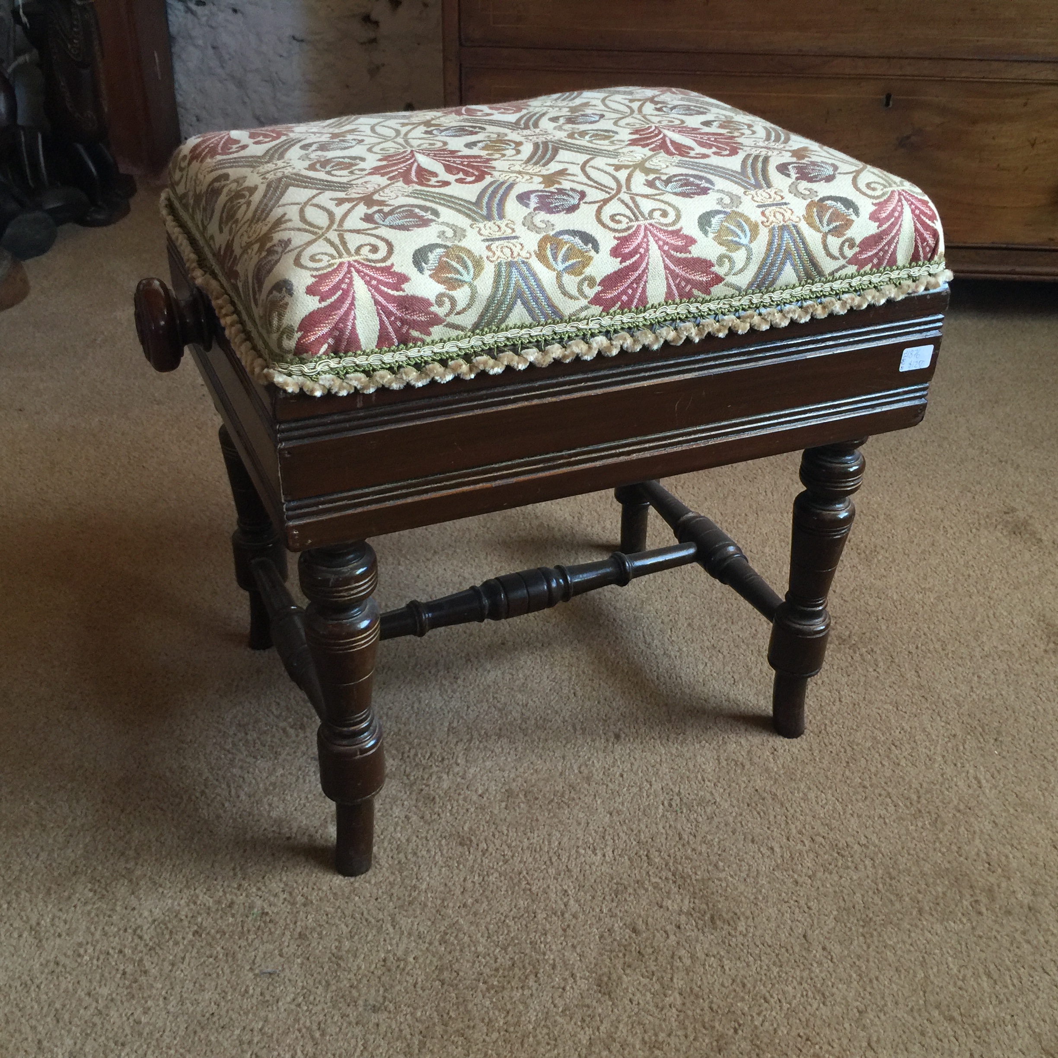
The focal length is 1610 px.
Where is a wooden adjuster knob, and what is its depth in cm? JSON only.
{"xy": [169, 323], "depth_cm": 114.1}
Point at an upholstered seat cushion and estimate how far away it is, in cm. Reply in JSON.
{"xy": [528, 236], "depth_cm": 105.5}
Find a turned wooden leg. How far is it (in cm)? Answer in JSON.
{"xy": [345, 691], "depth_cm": 116.0}
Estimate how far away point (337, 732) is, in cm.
119.0
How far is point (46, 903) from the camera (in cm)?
124.6
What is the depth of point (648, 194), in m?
1.103
